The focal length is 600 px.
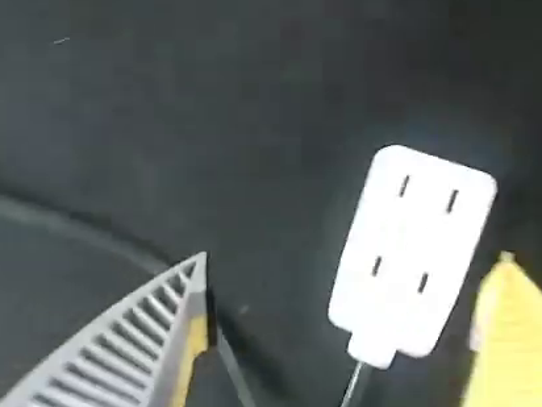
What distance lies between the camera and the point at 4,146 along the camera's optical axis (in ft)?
0.645

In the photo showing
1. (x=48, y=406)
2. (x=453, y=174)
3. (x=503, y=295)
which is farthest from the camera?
(x=453, y=174)

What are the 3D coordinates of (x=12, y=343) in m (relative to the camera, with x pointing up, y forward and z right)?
(-0.045, 0.192, -0.083)

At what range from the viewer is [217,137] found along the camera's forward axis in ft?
0.606

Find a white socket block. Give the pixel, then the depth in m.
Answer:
(413, 253), 0.168 m

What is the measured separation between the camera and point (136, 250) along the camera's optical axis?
187 millimetres

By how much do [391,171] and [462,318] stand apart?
1.77 inches

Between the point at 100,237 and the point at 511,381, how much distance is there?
13.2 cm

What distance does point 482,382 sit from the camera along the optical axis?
0.095m

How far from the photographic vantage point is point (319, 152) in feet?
0.589

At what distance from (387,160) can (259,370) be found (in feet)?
0.236

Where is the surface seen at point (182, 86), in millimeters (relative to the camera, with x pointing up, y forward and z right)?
(37, 187, -28)

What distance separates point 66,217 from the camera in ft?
0.627

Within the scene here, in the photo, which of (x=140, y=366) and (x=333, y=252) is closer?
(x=140, y=366)

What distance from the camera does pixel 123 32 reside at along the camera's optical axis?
191mm

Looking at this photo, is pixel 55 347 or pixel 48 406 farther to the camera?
pixel 55 347

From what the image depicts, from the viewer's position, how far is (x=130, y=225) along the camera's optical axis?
7.40 inches

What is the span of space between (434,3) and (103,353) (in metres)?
0.136
